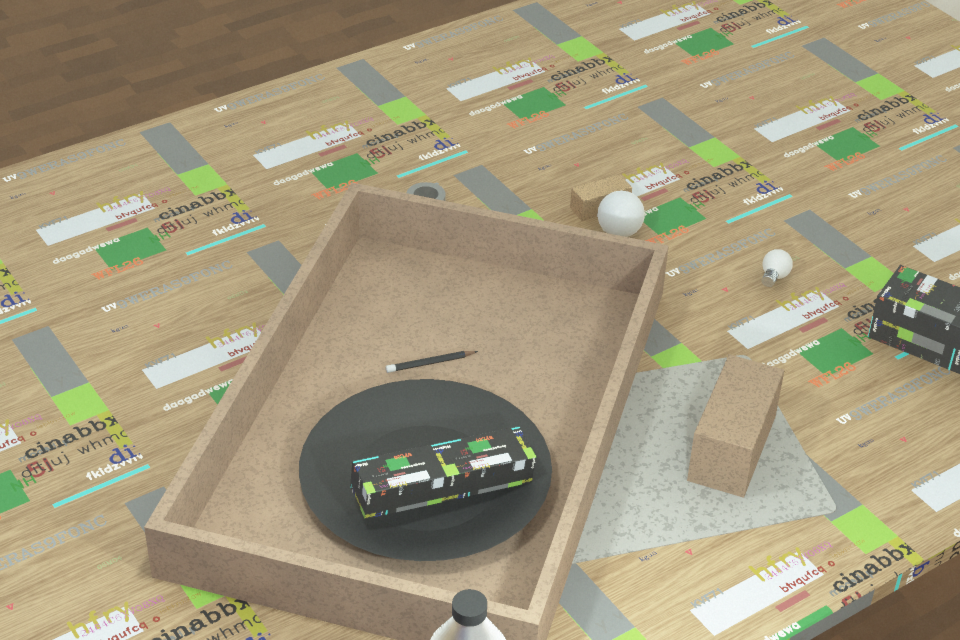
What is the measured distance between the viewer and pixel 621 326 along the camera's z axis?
6.646 ft

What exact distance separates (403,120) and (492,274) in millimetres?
355

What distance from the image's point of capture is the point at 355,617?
166.4cm

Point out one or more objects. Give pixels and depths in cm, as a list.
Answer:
- bulb (776, 266): 207.9 cm
- plate (410, 427): 188.2 cm

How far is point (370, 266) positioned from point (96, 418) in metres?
0.398

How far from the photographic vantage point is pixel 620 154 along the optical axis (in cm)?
229.8

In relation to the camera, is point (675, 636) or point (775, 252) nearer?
point (675, 636)

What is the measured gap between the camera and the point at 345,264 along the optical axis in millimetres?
2101

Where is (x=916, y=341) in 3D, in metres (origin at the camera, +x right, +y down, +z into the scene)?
(0.509, 0.025, 1.989)

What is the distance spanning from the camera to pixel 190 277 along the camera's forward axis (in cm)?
207.9

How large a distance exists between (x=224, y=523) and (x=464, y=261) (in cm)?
50.6

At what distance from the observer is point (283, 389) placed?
192.9 centimetres

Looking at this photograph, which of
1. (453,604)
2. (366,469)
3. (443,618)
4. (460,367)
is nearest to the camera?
(453,604)

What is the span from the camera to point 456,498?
1777 millimetres

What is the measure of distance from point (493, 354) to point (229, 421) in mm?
338

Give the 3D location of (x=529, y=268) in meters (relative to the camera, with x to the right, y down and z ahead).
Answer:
(0.061, -0.063, 2.095)

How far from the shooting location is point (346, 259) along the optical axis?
6.914 feet

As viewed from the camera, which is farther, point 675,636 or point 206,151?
point 206,151
